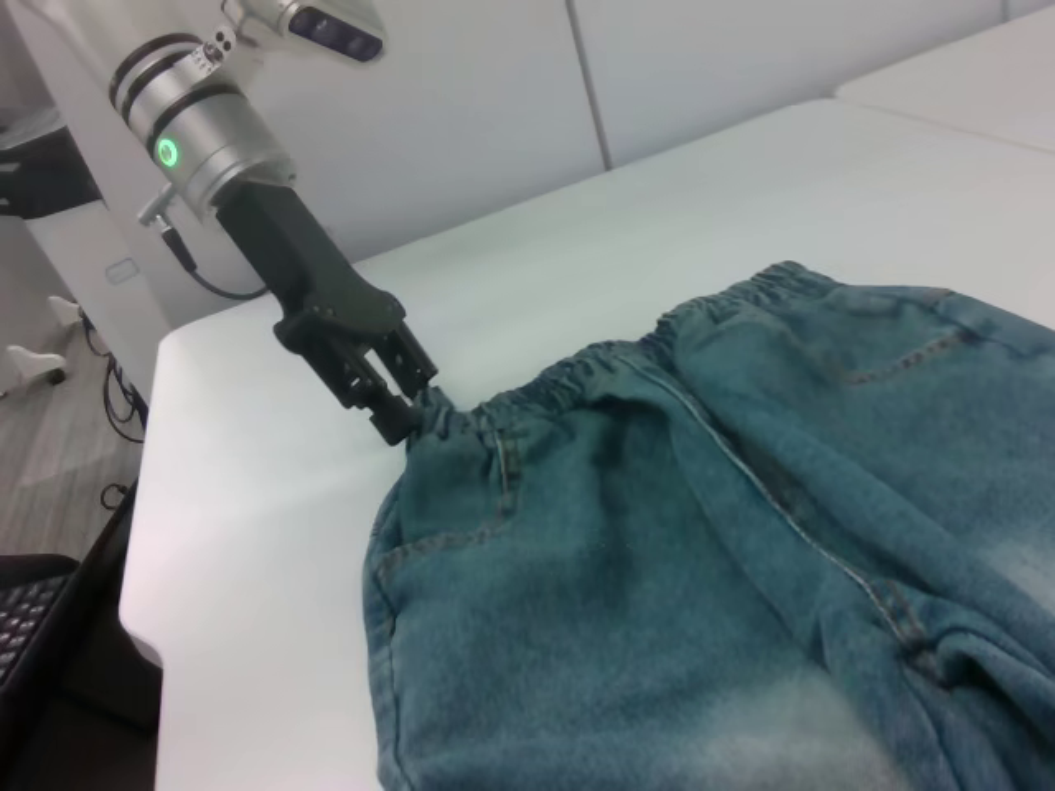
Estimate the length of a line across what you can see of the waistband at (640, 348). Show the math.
Real size ~ 23.6 cm
Opposite edges: (422, 427), (830, 280)
Size in the image = sqrt((830 - 422)**2 + (427 - 280)**2) = 434 px
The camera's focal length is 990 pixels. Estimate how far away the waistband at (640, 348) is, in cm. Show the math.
Distance = focal length * real size / size in the image = 990 * 23.6 / 434 = 53.8 cm
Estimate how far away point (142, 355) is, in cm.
161.2
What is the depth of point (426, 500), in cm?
46.5
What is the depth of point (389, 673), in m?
0.387
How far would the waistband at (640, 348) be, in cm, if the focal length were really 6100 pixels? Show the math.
Distance = focal length * real size / size in the image = 6100 * 23.6 / 434 = 331.7 cm
